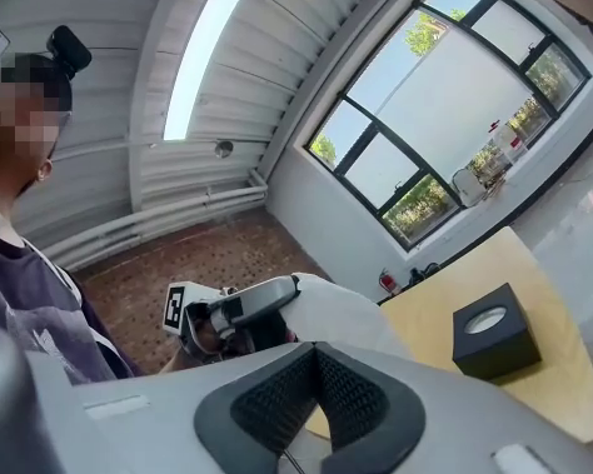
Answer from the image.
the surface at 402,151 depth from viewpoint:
1.98 m
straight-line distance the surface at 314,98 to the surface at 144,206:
2.32 m
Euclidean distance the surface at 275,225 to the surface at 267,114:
1.58 m
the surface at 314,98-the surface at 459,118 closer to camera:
the surface at 459,118
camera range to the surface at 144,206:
1.76 m
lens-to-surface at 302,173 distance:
2.58 m
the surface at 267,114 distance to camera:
2.12 m
